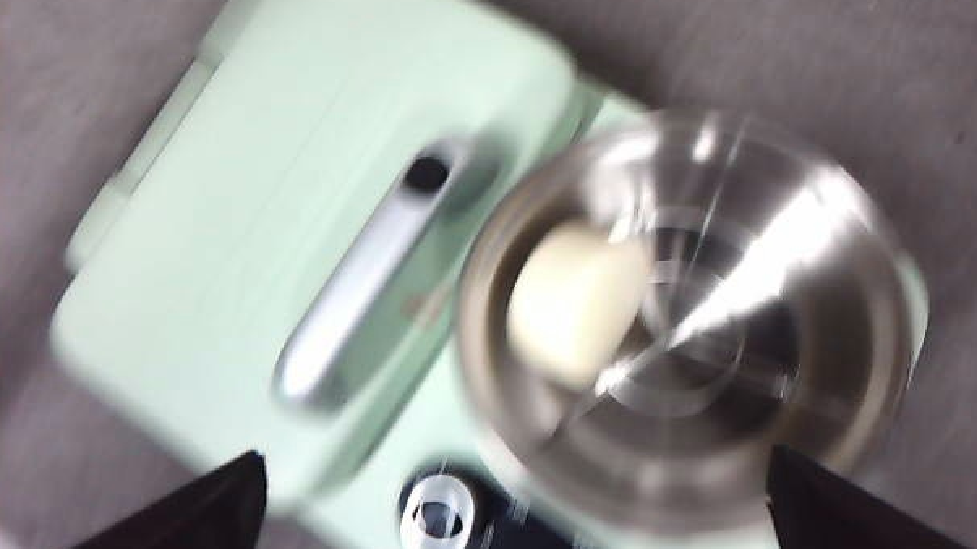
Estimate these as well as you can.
What distance separates the smooth bun from the camera?
[A] 25.7 cm
[B] 52.3 cm
[A] 25.7 cm
my fingertips and the steamer: how far apart?
[A] 2.1 cm
[B] 17.7 cm
[C] 8.7 cm
[D] 4.3 cm
[B] 17.7 cm
Compute the lateral displacement of the smooth bun from the center of the fingertips.
[A] 2.1 cm left
[B] 2.1 cm right
[B] 2.1 cm right
